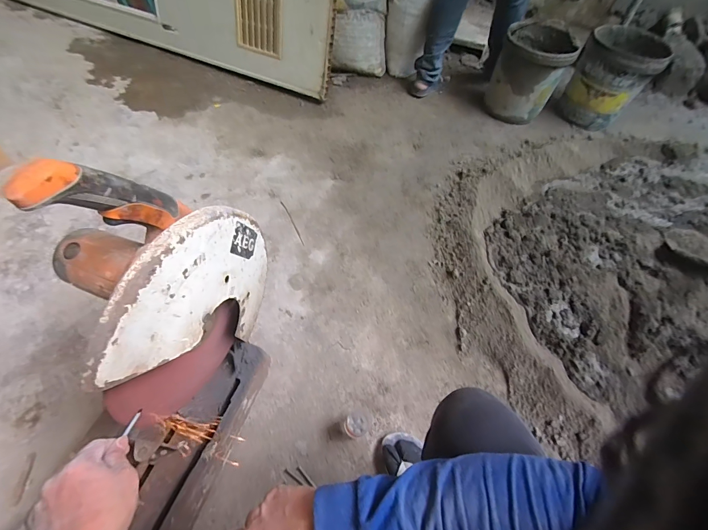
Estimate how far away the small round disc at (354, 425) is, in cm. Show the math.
Opposite edges: (354, 412), (354, 438)
Real span ≈ 6.0 cm
Apparent span = 438 - 412 = 26 px
Focal length ≈ 330 px
Distance = focal length × real span / apparent span = 330 × 6.0 / 26 = 76.2 cm
